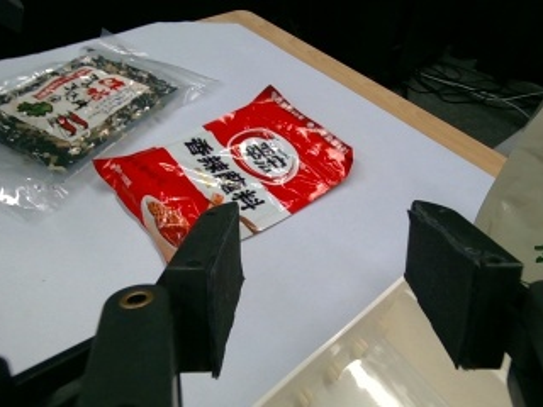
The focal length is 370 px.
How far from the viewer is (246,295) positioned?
0.286 m

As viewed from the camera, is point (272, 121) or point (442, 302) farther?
point (272, 121)

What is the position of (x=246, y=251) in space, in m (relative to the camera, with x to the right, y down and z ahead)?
(-0.020, 0.041, 0.313)

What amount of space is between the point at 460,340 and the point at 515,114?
1972mm

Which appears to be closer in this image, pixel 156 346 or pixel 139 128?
pixel 156 346

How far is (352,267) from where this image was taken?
1.002 feet

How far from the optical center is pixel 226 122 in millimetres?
418

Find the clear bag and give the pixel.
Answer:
[61, 102]

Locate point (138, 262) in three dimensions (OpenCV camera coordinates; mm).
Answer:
(-107, 47, 303)

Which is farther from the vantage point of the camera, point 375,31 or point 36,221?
point 375,31

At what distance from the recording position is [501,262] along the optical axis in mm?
67

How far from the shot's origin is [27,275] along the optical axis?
29.3 cm

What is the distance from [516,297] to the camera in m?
0.068

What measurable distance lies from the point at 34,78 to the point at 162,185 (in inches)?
9.90

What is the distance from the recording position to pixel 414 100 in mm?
1681

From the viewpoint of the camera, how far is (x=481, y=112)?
5.402 ft

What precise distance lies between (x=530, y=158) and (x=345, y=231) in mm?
160

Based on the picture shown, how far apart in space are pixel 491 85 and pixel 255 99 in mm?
1844
